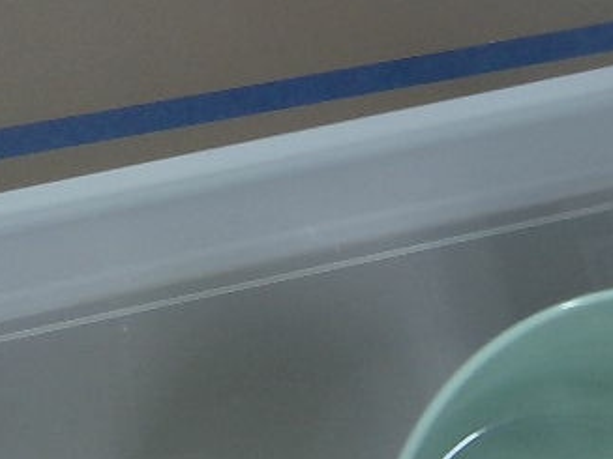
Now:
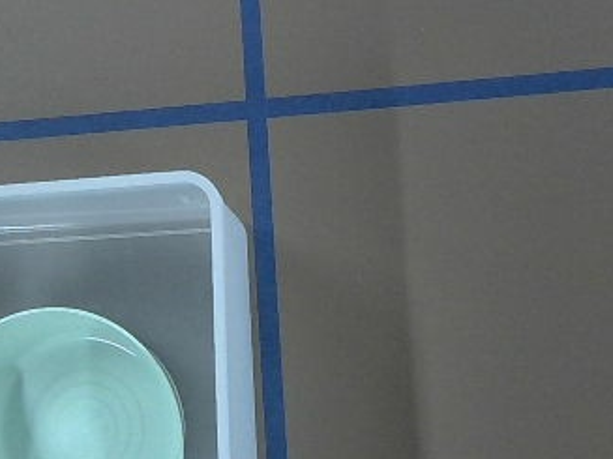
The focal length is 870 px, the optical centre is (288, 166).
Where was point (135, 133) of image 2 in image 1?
[570, 64]
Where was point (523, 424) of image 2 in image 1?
out of view
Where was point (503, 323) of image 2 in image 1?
out of view
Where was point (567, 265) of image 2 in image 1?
out of view
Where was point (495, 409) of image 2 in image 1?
out of view
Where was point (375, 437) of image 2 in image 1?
out of view
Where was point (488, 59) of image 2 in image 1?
out of view
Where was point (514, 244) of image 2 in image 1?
out of view
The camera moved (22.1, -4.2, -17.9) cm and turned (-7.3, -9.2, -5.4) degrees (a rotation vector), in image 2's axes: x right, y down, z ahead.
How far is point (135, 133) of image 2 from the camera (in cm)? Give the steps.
In image 1: (570, 64)
Lens distortion: small
With the camera's turn undone = (570, 64) rotated by (7.3, 9.2, 5.4) degrees = (758, -25)
Parallax in x = 758 - 135 = 623 px
Pixels from centre = 758 - 288 = 470 px
Depth = (focal length * move right - pixels from centre * move ahead) / parallax = (870 * 22.1 - 470 * (-17.9)) / 623 = (19227 - (-8413)) / 623 = 27640 / 623 = 44.4 cm
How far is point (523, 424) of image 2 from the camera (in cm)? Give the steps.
In image 1: out of view, so can't triangulate
Depth: about 40.2 cm
